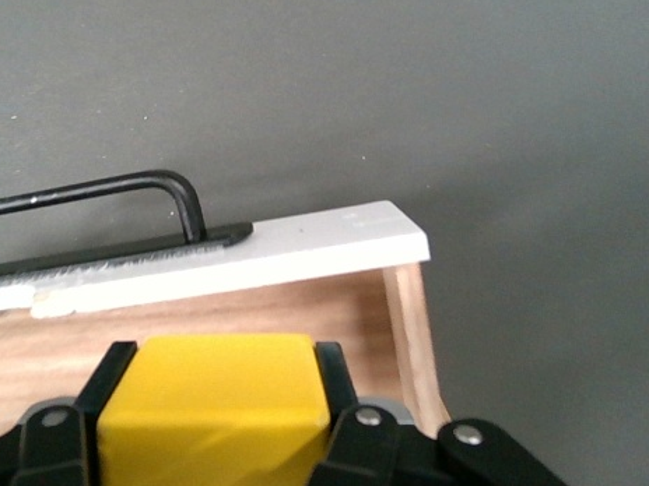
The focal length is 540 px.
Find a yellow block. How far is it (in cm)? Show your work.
Pixel: (213, 425)
Opposite edges: (98, 426), (327, 426)
Size in pixels = 327 - 98 = 229 px
True size ≈ 4.8 cm
Distance from the camera = focal length × true size / size in pixels = 540 × 4.8 / 229 = 11.3 cm
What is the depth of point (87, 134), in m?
0.367
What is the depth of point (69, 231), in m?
0.376
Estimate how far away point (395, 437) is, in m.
0.108
